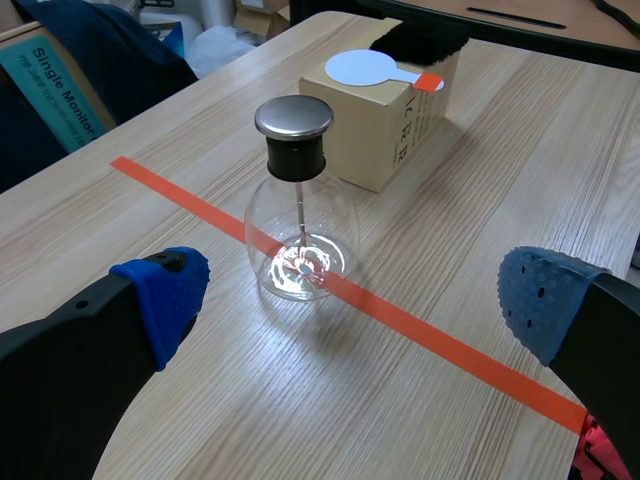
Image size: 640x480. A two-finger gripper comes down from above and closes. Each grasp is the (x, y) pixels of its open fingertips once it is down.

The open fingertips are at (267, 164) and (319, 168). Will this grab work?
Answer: No

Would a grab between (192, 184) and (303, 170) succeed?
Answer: No

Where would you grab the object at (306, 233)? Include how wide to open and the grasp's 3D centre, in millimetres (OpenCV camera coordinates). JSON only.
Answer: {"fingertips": [[245, 166], [352, 154]], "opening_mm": 71, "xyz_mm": [-16, -58, 259]}

